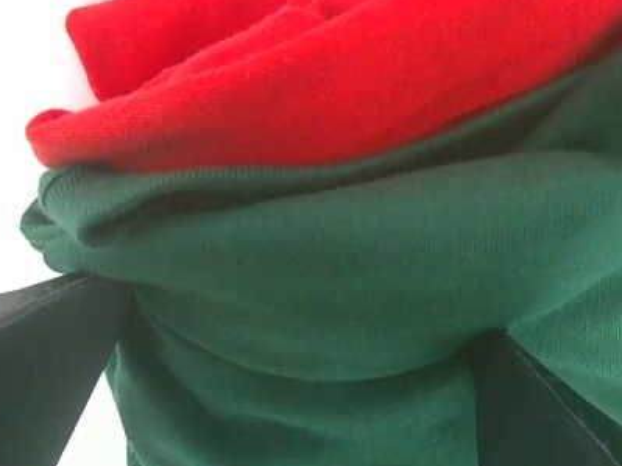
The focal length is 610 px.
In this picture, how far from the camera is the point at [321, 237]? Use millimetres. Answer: 116 mm
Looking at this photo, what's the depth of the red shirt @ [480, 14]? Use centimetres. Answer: 10.7 cm
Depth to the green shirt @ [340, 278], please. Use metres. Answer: 0.120 m
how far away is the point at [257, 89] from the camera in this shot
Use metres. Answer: 0.108 m
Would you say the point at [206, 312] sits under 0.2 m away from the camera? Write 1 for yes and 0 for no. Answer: 1
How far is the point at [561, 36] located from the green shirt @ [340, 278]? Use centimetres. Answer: 6.3 cm
